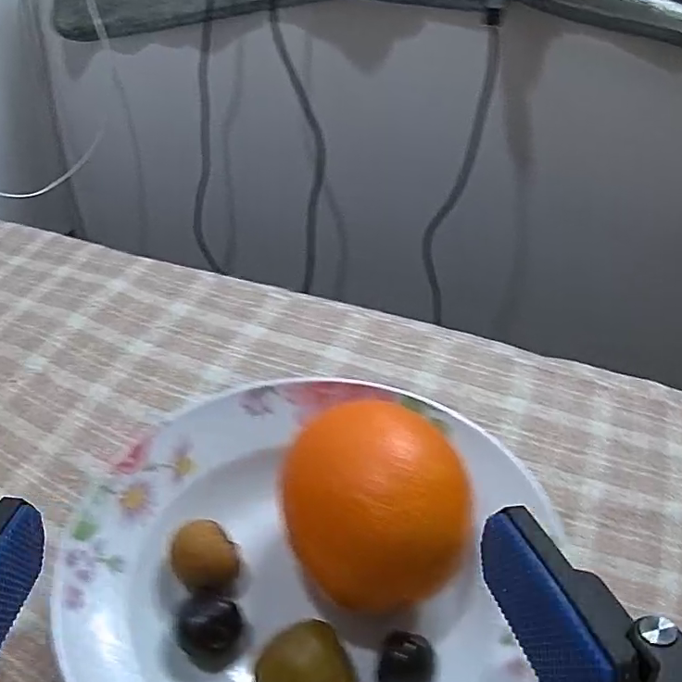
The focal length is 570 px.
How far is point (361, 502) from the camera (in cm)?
16.0
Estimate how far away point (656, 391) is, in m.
0.26
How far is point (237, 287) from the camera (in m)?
0.35
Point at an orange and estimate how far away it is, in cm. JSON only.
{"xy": [373, 491], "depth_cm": 16.1}
